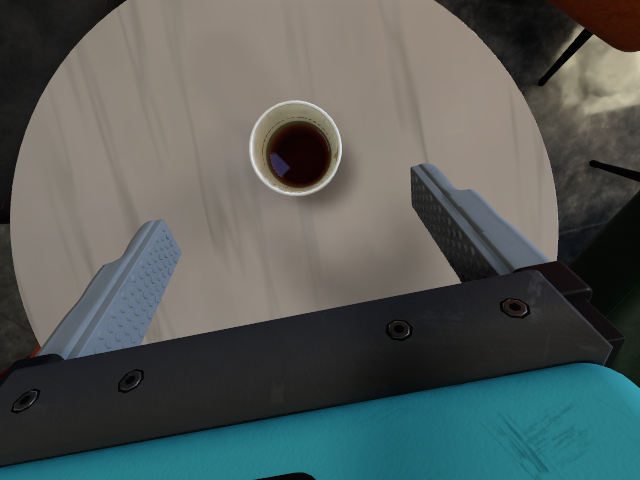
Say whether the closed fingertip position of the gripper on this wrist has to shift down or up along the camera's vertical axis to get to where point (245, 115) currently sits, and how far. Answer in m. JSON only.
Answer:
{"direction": "up", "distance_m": 0.117}

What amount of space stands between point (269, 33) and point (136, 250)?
0.30m

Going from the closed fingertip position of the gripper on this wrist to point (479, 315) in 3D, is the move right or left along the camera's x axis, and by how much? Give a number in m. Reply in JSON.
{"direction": "right", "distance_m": 0.042}

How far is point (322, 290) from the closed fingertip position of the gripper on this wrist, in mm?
229

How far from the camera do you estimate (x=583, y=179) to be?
34.88 inches

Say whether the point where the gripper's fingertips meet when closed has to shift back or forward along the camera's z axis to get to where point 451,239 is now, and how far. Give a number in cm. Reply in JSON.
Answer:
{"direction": "back", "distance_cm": 4.0}

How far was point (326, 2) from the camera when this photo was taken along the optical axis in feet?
1.09

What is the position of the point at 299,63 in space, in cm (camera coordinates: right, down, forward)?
(-2.1, -18.1, 33.9)

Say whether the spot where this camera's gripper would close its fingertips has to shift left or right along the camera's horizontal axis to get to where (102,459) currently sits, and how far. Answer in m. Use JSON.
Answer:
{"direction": "left", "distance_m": 0.019}

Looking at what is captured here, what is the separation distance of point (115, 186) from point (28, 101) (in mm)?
305

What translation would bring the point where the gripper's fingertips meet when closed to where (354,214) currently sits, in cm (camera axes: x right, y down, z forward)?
(5.1, -1.5, 20.6)

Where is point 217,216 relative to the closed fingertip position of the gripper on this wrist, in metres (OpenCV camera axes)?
(-0.098, -0.013, 0.209)

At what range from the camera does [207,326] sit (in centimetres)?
37.6

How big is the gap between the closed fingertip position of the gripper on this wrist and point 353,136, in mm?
223

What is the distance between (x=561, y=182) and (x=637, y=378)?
1.761 feet

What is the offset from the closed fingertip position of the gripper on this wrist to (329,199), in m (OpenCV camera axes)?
(0.024, -0.031, 0.205)

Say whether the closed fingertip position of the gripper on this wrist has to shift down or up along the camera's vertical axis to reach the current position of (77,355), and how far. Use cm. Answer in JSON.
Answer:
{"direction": "down", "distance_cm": 4.4}

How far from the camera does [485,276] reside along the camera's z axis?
0.09 metres

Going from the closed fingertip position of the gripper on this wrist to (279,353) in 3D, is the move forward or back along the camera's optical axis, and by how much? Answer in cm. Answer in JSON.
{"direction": "back", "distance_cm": 9.1}

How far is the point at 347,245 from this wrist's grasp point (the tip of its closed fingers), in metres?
0.22
